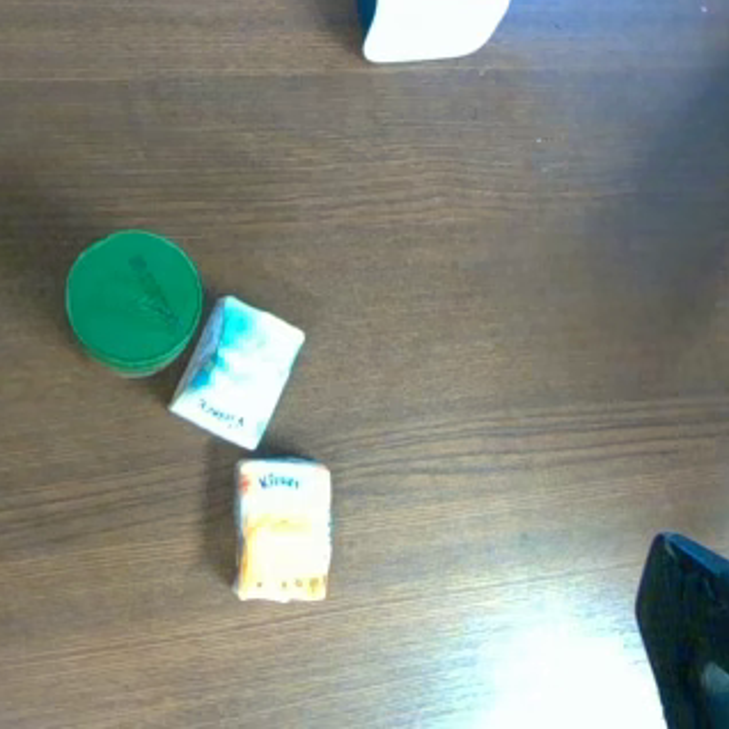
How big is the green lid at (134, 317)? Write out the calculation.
Actual size ≈ 7.0 cm
Opposite edges: (134, 232), (134, 374)
Apparent size = 374 - 232 = 142 px
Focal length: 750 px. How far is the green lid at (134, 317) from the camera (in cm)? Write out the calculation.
Distance = focal length × actual size / apparent size = 750 × 7.0 / 142 = 37.0 cm
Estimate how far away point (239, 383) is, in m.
0.417
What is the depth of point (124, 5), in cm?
47.2
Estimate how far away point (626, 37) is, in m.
0.549
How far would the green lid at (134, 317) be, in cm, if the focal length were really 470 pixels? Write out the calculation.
Distance = focal length × actual size / apparent size = 470 × 7.0 / 142 = 23.2 cm
